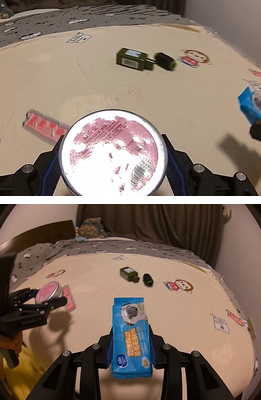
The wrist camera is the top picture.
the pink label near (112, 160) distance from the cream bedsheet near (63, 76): 25cm
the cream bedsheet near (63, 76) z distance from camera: 30cm
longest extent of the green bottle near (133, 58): 8cm
